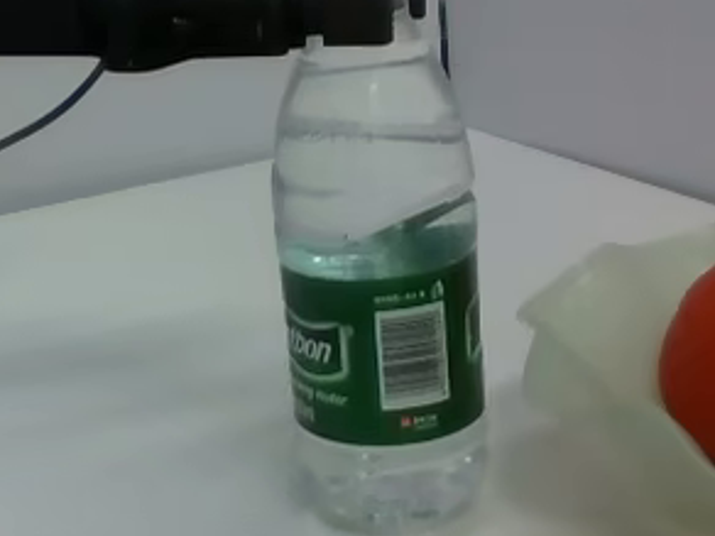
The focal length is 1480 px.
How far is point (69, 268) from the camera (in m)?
0.772
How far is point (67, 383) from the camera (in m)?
0.623
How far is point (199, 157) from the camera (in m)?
0.921
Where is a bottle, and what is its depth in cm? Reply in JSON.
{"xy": [375, 172], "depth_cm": 41.8}
